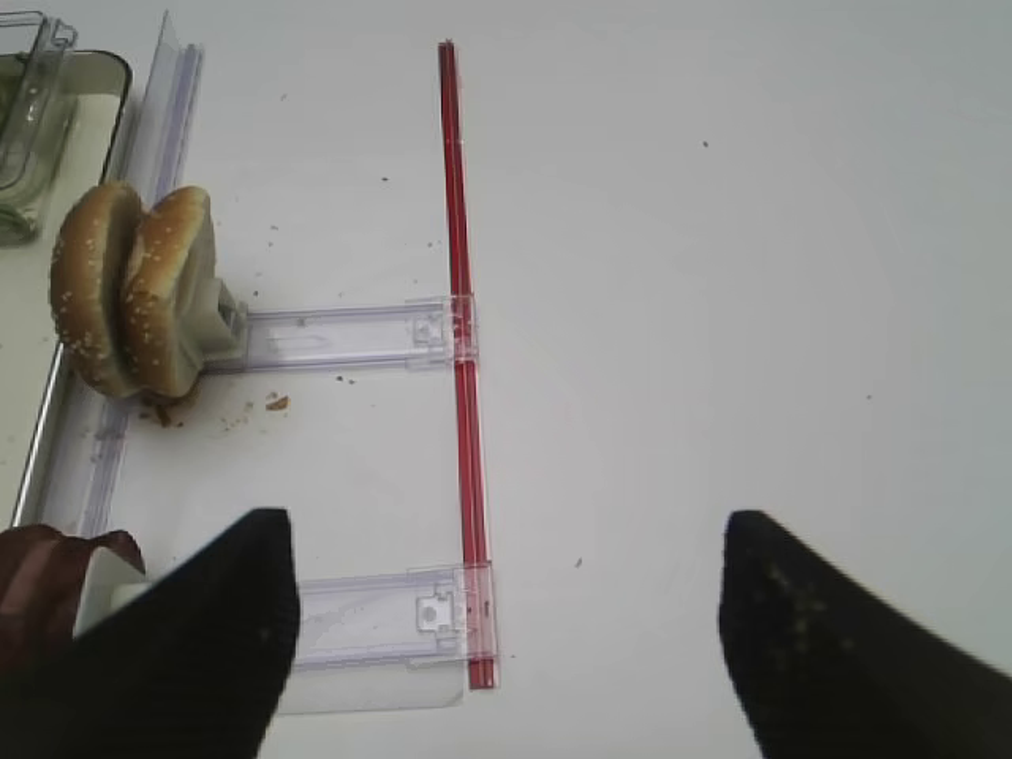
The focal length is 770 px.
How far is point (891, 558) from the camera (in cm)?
33.9
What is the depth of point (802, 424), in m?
0.372
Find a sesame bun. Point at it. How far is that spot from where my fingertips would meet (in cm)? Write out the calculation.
Where the fingertips would meet: at (509, 569), depth ≈ 11.9 cm
Sesame bun: at (92, 249), depth ≈ 29.8 cm
Ahead = object depth - fingertip depth = 29.8 - 11.9 = 17.9 cm
Right of the fingertips ≈ -16.0 cm
Down from the fingertips ≈ -7.4 cm
Straight-line distance = √(ahead² + right² + down²) = √(17.9² + (-16.0)² + (-7.4)²) = 25.1 cm
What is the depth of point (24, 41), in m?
0.440
